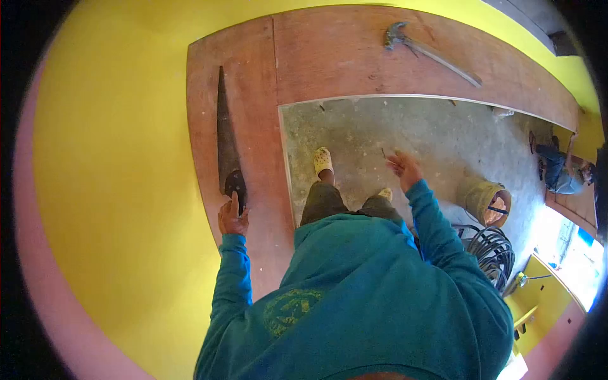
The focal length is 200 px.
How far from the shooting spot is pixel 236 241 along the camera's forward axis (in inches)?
19.01

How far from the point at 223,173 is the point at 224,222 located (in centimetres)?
14.4

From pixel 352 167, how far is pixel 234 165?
86.6 cm

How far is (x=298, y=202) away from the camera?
4.385ft

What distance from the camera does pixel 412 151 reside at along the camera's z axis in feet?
3.75

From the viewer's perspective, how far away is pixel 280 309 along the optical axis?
0.21 m

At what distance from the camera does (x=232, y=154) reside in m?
0.53

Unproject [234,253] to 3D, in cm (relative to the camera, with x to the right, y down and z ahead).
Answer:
(-19.7, 16.5, 46.7)

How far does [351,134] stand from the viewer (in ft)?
3.92

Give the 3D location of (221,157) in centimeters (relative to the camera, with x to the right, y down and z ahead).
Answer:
(-26.1, -9.7, 52.9)

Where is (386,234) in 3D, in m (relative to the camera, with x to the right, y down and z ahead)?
(0.154, 0.089, 0.362)

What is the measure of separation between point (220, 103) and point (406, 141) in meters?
1.11

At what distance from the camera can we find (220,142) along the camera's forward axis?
517mm

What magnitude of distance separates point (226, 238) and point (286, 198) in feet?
0.68

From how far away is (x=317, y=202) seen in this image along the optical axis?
25.11 inches

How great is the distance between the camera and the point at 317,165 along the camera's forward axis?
4.000 feet

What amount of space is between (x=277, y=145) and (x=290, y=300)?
1.307ft
